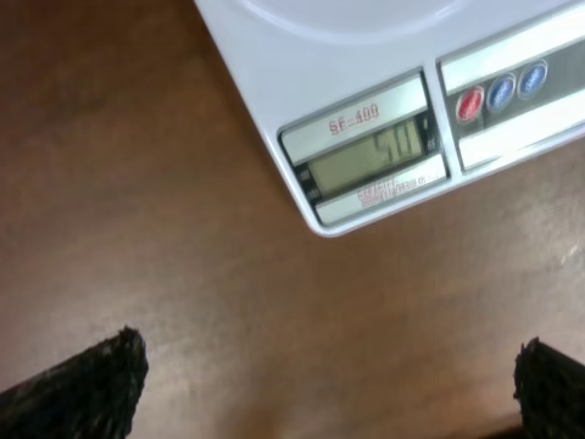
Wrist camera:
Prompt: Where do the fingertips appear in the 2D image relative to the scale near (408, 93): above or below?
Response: Below.

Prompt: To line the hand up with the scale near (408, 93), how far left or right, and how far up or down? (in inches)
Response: Right 1.2 inches, then up 1.8 inches.

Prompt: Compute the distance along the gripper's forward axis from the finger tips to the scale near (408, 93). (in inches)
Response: 4.2 inches.

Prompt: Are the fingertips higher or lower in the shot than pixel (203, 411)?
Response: Higher.

